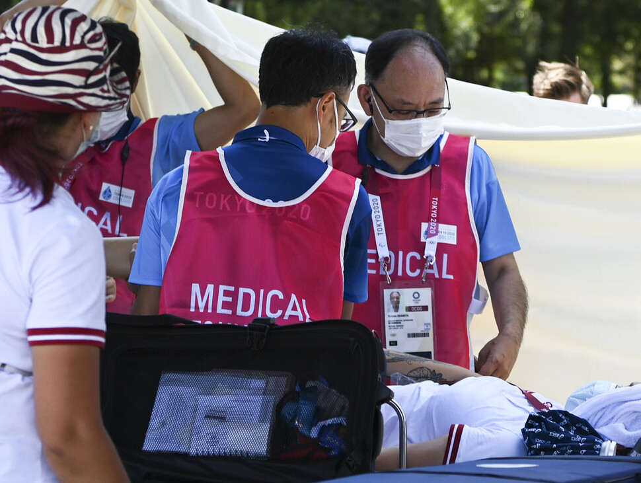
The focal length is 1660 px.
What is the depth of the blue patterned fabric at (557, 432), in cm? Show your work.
Edges: (523, 438), (602, 438)
Real size ≈ 23.8 cm
Size in pixels = 602 − 523 = 79 px
Depth = focal length × real size / size in pixels = 1660 × 23.8 / 79 = 500.1 cm
